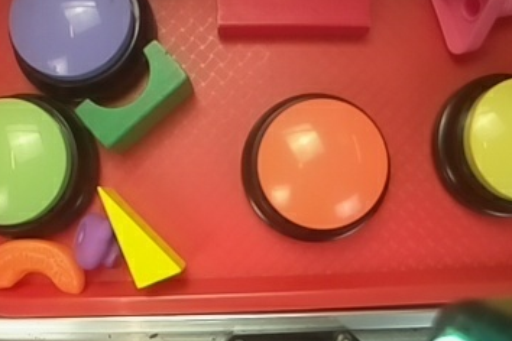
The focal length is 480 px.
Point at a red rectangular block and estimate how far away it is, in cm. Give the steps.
Location: (292, 10)
Edge pixels: (217, 12), (370, 10)
Apparent size = √((370 − 217)² + (12 − 10)²) = 153 px
True size ≈ 9.1 cm
Depth = focal length × true size ÷ apparent size = 480 × 9.1 ÷ 153 = 28.5 cm
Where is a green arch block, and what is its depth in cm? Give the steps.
Location: (138, 106)
Edge pixels: (94, 136), (176, 63)
Apparent size = √((176 − 94)² + (136 − 63)²) = 110 px
True size ≈ 6.2 cm
Depth = focal length × true size ÷ apparent size = 480 × 6.2 ÷ 110 = 27.1 cm
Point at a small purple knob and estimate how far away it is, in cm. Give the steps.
Location: (96, 242)
Edge pixels: (89, 213), (100, 267)
Apparent size = √((100 − 89)² + (267 − 213)²) = 55 px
True size ≈ 3.1 cm
Depth = focal length × true size ÷ apparent size = 480 × 3.1 ÷ 55 = 27.1 cm
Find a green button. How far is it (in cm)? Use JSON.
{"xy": [7, 159], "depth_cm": 24.8}
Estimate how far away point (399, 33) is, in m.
0.292
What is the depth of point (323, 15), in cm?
27.8
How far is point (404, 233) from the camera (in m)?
0.285
